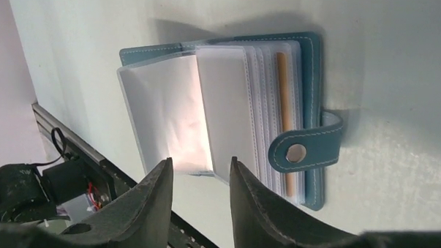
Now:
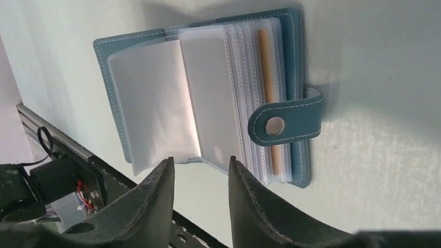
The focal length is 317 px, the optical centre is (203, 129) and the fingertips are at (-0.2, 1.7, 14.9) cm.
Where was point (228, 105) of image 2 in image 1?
[244, 124]
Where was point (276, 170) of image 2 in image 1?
[289, 192]
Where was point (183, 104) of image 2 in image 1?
[198, 119]
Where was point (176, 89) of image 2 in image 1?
[191, 103]
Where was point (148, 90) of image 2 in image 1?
[163, 103]
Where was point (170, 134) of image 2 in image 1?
[184, 145]
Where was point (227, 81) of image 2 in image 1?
[244, 101]
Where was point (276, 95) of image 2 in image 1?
[292, 118]
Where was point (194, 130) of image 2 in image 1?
[207, 145]
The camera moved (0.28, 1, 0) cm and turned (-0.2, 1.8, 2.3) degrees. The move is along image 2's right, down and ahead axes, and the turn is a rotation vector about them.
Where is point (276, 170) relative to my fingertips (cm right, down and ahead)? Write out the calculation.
Match in image 1: (289, 192)
Lens distortion: small
Without the rotation = (289, 192) rotated by (0.2, -1.8, -2.3) degrees = (281, 187)
Parallax in y = 187 - 170 = 17 px
Pixels from centre = 187 - 129 = 58 px
Depth = (focal length * move down - pixels from centre * move ahead) / parallax = (317 * 1 - 58 * 0) / 17 = (317 - 0) / 17 = 317 / 17 = 18.6 cm
Right of the camera = (x - centre x) * depth / focal length = (276 - 203) * 18.6 / 317 = 4.3 cm
Down from the camera = (y - centre y) * depth / focal length = (170 - 129) * 18.6 / 317 = 2.4 cm
Offset = (right, down, depth) - fingertips = (4.3, 2.4, 18.6) - (-0.2, 1.7, 14.9) = (4.5, 0.7, 3.7) cm
Between the fingers? no
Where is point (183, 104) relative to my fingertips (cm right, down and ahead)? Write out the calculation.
Match in image 1: (198, 119)
Lens distortion: small
Without the rotation = (198, 119) rotated by (0.2, -1.8, -2.3) degrees = (188, 118)
Parallax in y = 118 - 104 = 14 px
Pixels from centre = 118 - 129 = -11 px
Depth = (focal length * move down - pixels from centre * move ahead) / parallax = (317 * 1 - (-11) * 0) / 14 = (317 - 0) / 14 = 317 / 14 = 22.6 cm
Right of the camera = (x - centre x) * depth / focal length = (183 - 203) * 22.6 / 317 = -1.4 cm
Down from the camera = (y - centre y) * depth / focal length = (104 - 129) * 22.6 / 317 = -1.8 cm
Offset = (right, down, depth) - fingertips = (-1.4, -1.8, 22.6) - (-0.2, 1.7, 14.9) = (-1.2, -3.5, 7.7) cm
Between the fingers? no
